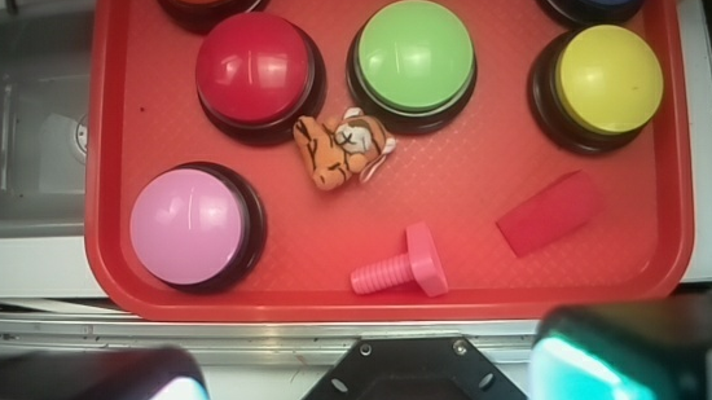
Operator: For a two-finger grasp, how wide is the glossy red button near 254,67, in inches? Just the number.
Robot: 2.9
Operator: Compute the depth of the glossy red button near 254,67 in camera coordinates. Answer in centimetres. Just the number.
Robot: 25.4
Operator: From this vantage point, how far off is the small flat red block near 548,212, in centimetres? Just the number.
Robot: 27.9
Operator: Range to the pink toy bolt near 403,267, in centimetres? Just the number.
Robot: 26.1
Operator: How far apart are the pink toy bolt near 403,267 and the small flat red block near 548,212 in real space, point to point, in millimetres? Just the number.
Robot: 104
